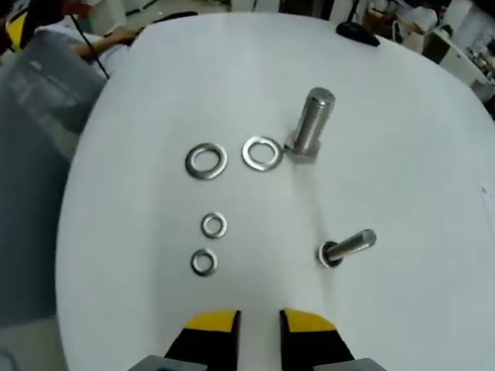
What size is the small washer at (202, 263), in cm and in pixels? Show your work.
True span: about 1.8 cm
Endpoints: (192, 268), (215, 257)
Apparent span = sqrt((215 - 192)^2 + (268 - 257)^2) = 25 px
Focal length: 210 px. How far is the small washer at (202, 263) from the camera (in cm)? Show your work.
Depth = focal length * true span / apparent span = 210 * 1.8 / 25 = 15.1 cm
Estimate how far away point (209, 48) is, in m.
0.242
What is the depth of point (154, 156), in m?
0.172
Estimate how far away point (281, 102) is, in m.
0.201
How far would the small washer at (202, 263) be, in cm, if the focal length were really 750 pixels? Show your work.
Depth = focal length * true span / apparent span = 750 * 1.8 / 25 = 54.0 cm
